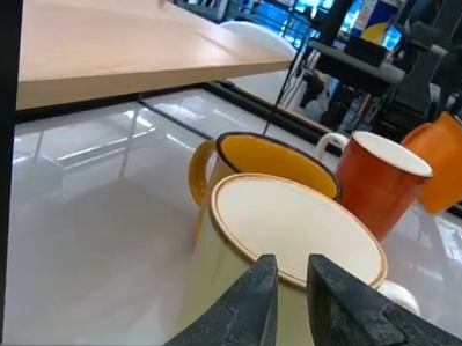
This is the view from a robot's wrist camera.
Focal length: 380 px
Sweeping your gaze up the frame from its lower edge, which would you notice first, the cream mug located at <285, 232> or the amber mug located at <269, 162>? the cream mug
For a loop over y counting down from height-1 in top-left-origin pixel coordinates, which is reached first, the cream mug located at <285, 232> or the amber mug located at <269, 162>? the cream mug
